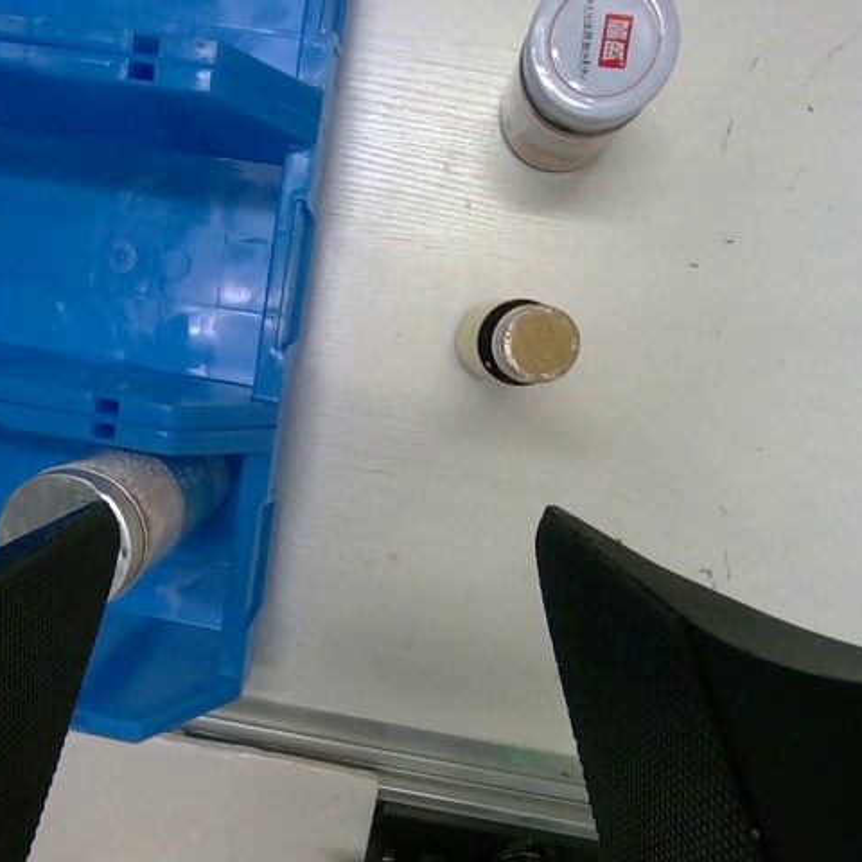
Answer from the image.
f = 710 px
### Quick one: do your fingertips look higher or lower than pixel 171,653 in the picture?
higher

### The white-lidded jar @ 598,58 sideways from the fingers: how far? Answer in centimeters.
right by 10.5

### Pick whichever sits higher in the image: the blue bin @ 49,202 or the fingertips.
the blue bin @ 49,202

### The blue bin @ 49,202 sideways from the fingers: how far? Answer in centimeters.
left by 17.3

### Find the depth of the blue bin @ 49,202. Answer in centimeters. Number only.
40.7

